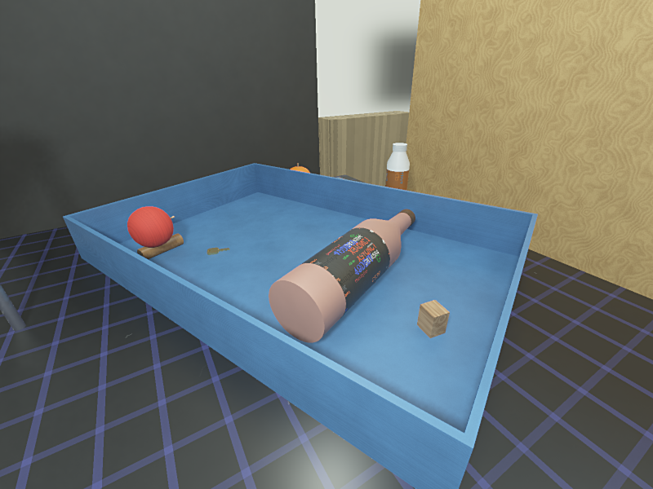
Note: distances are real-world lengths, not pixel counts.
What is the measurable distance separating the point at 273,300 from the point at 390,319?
0.459 ft

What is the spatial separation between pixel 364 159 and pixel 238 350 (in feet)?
7.909

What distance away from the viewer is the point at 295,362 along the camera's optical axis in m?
0.246

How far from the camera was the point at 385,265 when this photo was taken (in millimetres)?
404

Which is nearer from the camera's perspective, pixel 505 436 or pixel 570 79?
pixel 505 436

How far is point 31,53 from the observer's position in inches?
24.87

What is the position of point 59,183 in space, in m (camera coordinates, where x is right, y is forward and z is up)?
(-0.636, 0.737, 0.145)

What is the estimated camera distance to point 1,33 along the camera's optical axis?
60.1cm

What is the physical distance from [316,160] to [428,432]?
0.971 metres

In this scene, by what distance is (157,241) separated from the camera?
472mm

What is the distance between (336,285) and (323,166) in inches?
89.99

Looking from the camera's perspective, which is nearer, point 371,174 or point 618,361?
point 618,361

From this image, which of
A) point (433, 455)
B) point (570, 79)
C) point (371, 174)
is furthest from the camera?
point (371, 174)

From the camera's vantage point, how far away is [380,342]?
33.6cm

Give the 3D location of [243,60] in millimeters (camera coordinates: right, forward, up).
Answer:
(-222, 832, 494)

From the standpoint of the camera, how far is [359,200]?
0.623 meters

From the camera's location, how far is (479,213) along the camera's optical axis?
49.9cm
